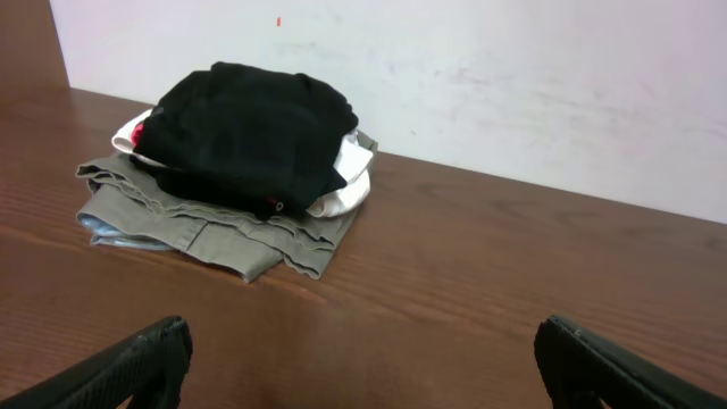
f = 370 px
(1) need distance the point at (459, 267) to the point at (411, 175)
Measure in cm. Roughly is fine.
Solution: 20 cm
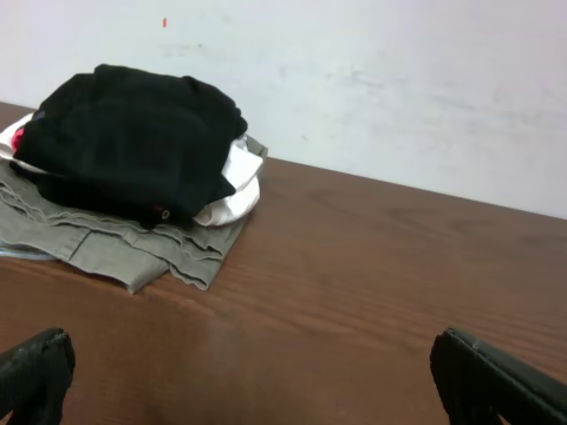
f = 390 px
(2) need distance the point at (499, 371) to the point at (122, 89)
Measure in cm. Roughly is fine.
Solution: 42 cm
